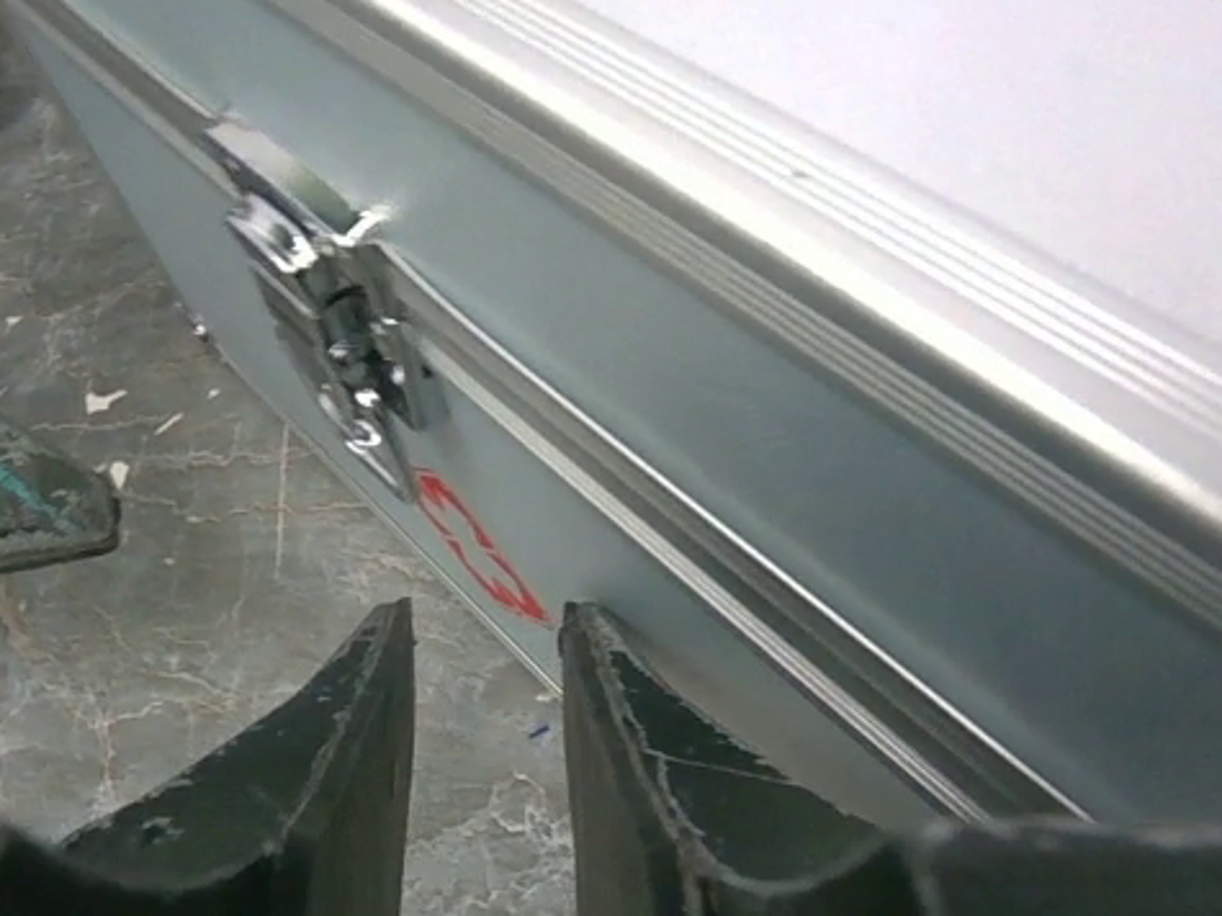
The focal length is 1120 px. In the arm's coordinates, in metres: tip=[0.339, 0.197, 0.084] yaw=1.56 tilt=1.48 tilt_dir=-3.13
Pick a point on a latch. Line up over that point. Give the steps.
Latch: at (317, 261)
Going straight down, the gripper lands at: (557, 801)
Offset right in the image ≈ -0.009 m
Offset up in the image ≈ 0.018 m
Image right, in the arm's axes = (cos(yaw), sin(yaw)) = (cos(1.56), sin(1.56)) = (0.011, 1.000)
Image up, in the arm's axes = (-sin(yaw), cos(yaw)) = (-1.000, 0.011)
Move = offset right × image right + offset up × image up = -0.009 × (0.011, 1.000) + 0.018 × (-1.000, 0.011) = (-0.018, -0.009) m
New position = tip + move = (0.339, 0.197) + (-0.018, -0.009) = (0.321, 0.188) m
Distance to move = √((-0.018)² + (-0.009)²) = 0.02012 m
Lined up before moving (within 0.02 m)? 0.02012 ≥ 0.02, so no
